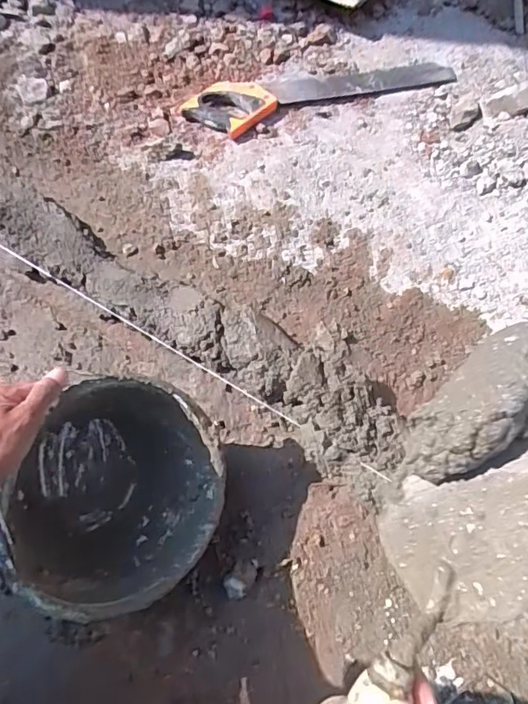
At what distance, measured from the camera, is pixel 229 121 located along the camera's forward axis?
92.7cm

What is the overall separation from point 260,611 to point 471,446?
54.3cm

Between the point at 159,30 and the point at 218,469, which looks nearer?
the point at 218,469

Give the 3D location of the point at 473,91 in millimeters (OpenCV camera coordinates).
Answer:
(415, -516, 957)

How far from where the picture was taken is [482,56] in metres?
1.00

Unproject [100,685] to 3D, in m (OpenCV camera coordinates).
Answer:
(-0.196, 0.407, 0.665)

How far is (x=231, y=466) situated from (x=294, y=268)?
1.097 feet

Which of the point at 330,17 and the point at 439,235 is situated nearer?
the point at 439,235

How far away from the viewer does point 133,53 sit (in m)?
1.01

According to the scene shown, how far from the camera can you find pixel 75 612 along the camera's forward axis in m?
0.56

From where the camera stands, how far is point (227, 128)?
0.93 m

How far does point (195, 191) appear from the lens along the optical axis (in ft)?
2.98

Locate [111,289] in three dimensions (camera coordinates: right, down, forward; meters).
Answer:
(-0.230, -0.098, 0.803)

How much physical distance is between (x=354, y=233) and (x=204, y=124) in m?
0.35

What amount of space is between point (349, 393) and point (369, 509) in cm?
16.4

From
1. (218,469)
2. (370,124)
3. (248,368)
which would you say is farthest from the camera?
(370,124)

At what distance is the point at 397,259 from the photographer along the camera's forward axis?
858 millimetres

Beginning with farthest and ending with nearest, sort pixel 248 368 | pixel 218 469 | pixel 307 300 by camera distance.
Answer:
pixel 307 300 > pixel 248 368 > pixel 218 469

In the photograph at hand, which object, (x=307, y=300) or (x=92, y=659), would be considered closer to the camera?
(x=92, y=659)

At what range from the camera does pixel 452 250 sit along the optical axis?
34.01 inches

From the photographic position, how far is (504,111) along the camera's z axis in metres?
0.90

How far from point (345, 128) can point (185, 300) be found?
46.6cm

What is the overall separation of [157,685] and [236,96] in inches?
36.91
